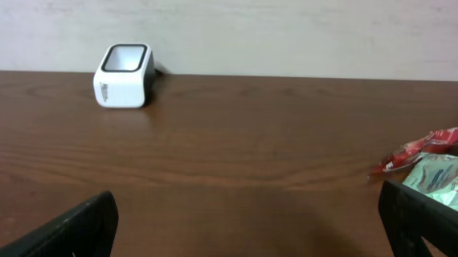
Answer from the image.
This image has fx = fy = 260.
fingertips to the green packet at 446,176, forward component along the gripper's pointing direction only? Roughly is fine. 0.17 metres
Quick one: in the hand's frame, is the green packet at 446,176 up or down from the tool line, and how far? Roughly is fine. down by 0.12 metres
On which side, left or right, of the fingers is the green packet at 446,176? right
